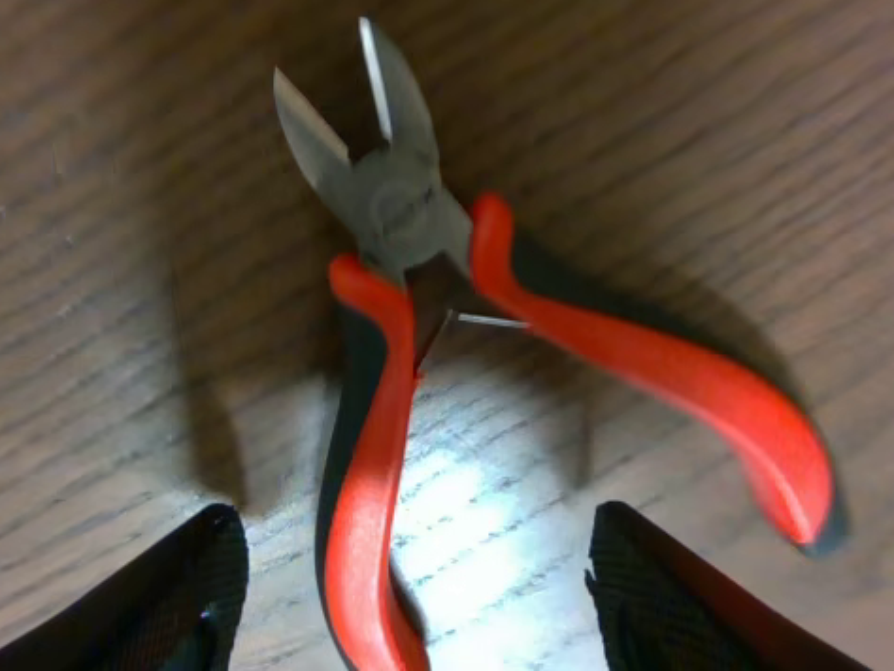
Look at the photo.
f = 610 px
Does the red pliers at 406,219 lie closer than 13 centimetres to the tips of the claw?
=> yes
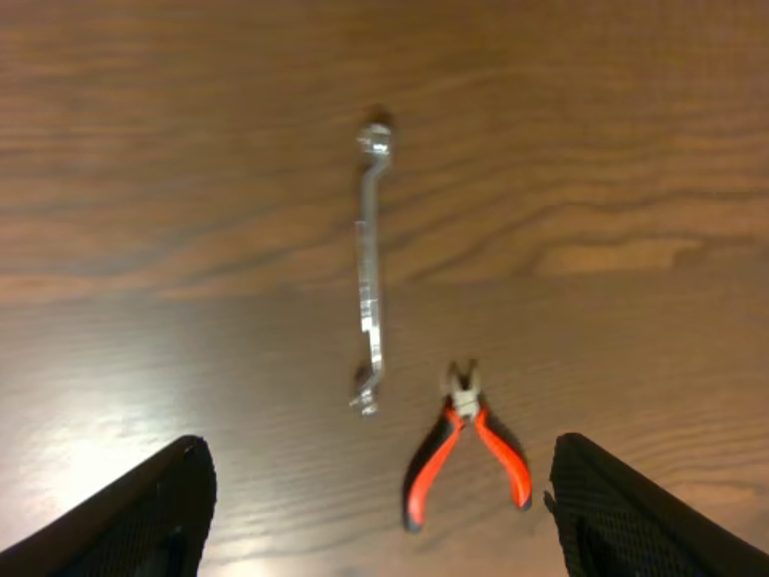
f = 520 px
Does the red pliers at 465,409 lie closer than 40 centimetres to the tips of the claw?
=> yes
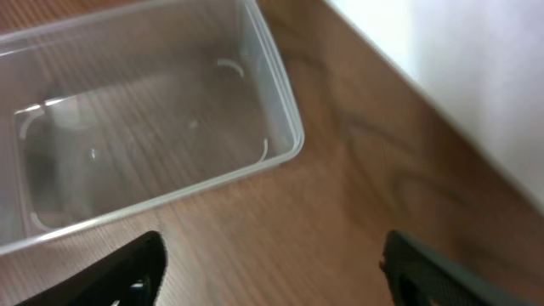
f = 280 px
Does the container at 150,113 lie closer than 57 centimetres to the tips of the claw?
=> yes
